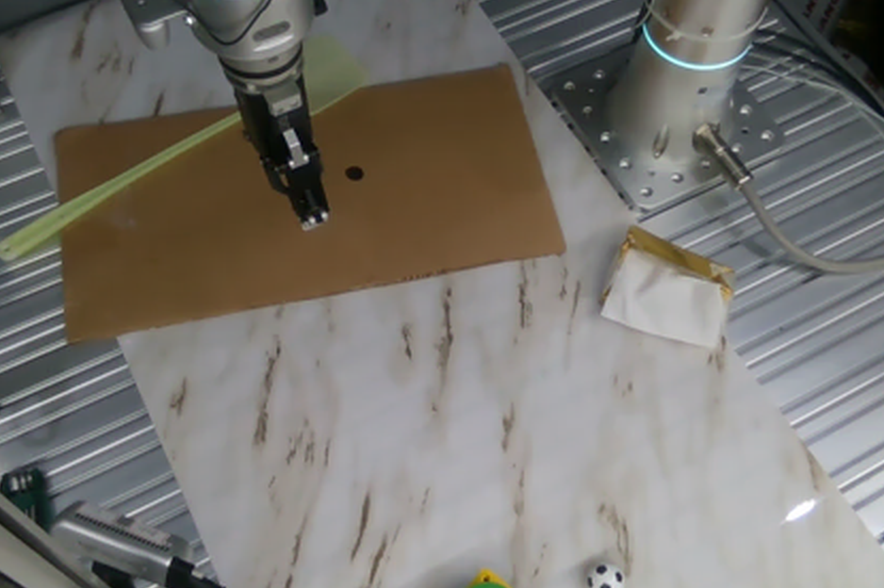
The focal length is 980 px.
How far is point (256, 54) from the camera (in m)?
0.74
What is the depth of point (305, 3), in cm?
74.2
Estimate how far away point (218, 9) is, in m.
0.71
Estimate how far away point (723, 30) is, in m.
1.04
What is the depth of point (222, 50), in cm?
74.3
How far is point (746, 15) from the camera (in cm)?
103.0
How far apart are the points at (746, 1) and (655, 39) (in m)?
0.11
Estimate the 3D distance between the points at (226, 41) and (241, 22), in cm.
2.6
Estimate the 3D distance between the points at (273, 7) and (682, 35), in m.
0.52
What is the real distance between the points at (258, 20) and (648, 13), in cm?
52.3
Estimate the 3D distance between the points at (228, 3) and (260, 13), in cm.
2.4
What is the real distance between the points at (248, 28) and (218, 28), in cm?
2.3
